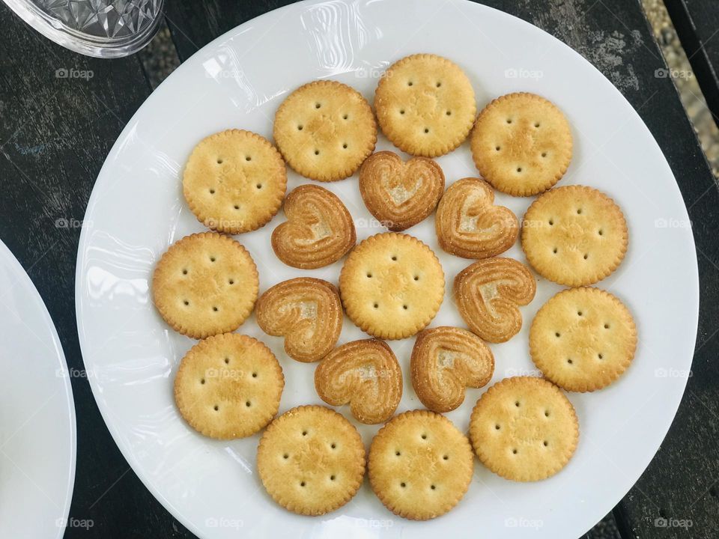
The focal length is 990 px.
From the viewpoint of this shot, is the cracker with dot holes at <228, 386> under 30 cm away?
No.
I'd like the distance from the camera to the round cracker at <524, 429>.
Around 43.0 cm.
How far apart are the cracker with dot holes at <228, 386> and the round cracker at <524, 429> in real space, point to point?
It comes to 13.0 cm.
What's the distance to the heart-shaped cookie at <361, 379> from the camera position?
It's about 43.0 cm away.
Find the depth of pixel <537, 427>.
It's 43.0 cm away.
What's the distance from my viewpoint to pixel <253, 50>?
43.7 cm or so.
Give the depth of pixel <411, 382> relative to the camera.
Its depth is about 43.8 cm.
